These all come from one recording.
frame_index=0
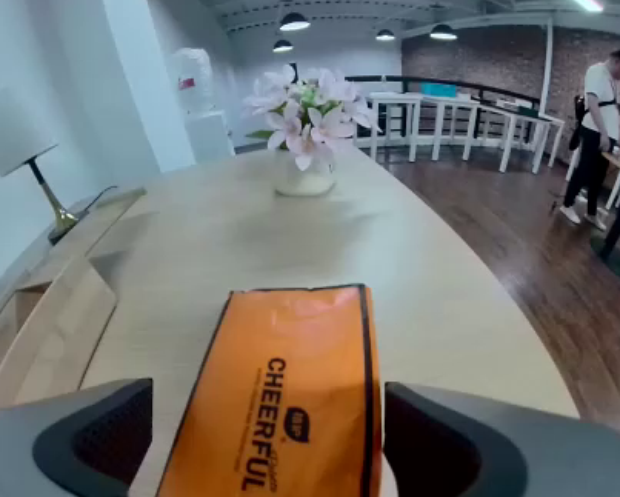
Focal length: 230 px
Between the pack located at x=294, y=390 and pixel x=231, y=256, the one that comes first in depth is the pack located at x=294, y=390.
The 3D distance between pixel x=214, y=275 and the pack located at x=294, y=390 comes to 20 centimeters.
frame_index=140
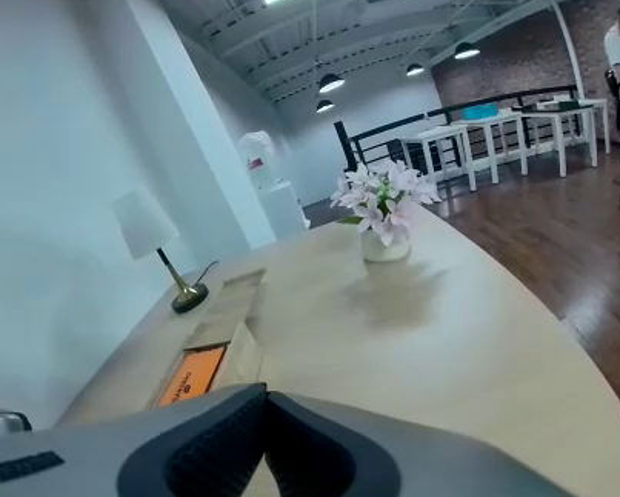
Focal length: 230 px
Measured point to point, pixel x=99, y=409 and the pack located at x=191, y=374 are 36 centimeters apart.
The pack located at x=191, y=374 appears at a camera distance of 26 centimeters.
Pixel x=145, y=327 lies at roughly 62 centimeters from the camera.
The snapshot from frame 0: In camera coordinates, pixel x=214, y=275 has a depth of 26 centimeters.
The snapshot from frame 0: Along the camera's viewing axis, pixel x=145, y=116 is 82 centimeters out.
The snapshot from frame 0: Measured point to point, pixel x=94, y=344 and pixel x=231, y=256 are 19 centimeters apart.
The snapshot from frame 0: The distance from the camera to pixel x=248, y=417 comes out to 8 centimeters.
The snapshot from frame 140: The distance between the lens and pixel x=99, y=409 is 31 centimeters.
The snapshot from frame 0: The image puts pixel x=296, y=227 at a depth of 32 centimeters.
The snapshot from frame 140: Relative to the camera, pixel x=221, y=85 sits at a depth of 302 centimeters.
